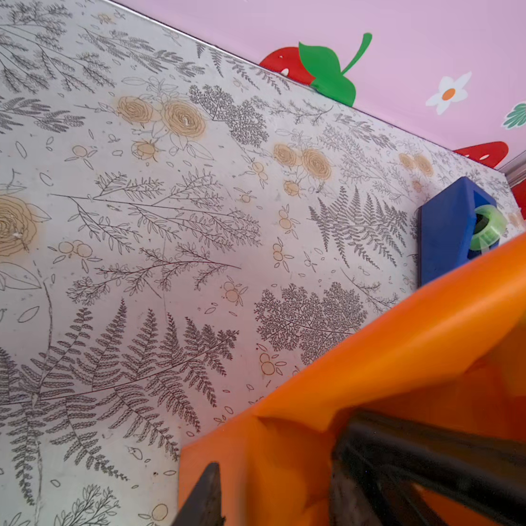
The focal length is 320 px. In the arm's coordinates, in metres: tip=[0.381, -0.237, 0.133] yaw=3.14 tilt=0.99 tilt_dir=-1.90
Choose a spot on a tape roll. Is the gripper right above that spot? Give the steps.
Tape roll: at (489, 218)
Going straight down, the gripper lands at: (188, 471)
Gap right in the image ≈ 0.286 m
Gap up in the image ≈ 0.224 m
Image right, in the arm's axes = (cos(yaw), sin(yaw)) = (cos(3.14), sin(3.14)) = (-1.000, 0.002)
Image up, in the arm's axes = (-sin(yaw), cos(yaw)) = (-0.002, -1.000)
Move = gap right × image right + gap up × image up = 0.286 × (-1.000, 0.002) + 0.224 × (-0.002, -1.000) = (-0.286, -0.223) m
Target = tip + move = (0.381, -0.237) + (-0.286, -0.223) = (0.095, -0.460) m
Length of the move = √((-0.286)² + (-0.223)²) = 0.363 m
Lined up (within 0.02 m)? 0.363 ≥ 0.02, so no
